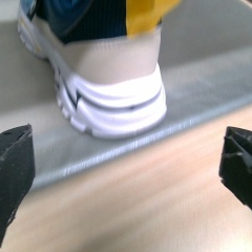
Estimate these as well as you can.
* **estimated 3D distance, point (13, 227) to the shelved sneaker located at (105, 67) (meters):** 0.112
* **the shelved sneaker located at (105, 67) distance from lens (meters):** 0.142
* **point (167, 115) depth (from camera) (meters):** 0.190
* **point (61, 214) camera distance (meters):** 0.139
